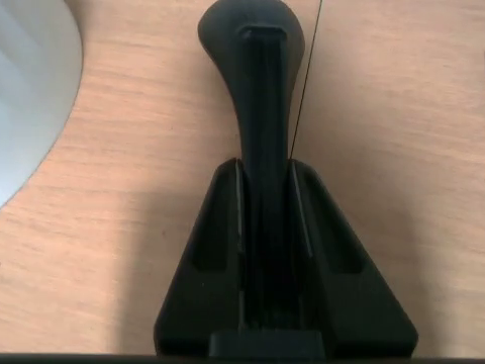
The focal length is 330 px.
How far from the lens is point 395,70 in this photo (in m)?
0.151

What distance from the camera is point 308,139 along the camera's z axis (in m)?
0.149

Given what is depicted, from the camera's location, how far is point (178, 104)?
0.510 feet

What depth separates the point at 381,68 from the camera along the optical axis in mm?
152

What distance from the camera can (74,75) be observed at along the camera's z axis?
0.534 ft

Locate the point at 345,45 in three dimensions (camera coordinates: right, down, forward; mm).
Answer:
(48, -64, 156)

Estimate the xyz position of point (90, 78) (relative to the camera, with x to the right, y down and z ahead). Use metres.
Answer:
(-0.076, -0.051, 0.163)

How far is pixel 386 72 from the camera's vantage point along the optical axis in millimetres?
151

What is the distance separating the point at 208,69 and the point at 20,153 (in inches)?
3.76

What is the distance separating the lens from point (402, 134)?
14.6cm

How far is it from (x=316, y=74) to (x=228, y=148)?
54mm

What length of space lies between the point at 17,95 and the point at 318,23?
0.468 feet

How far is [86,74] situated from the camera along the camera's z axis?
164mm

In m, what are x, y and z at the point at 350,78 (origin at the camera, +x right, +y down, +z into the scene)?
(0.050, -0.048, 0.153)

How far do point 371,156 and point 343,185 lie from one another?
0.018 m

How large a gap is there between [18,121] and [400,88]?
0.173 metres

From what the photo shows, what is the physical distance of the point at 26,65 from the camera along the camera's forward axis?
0.477ft
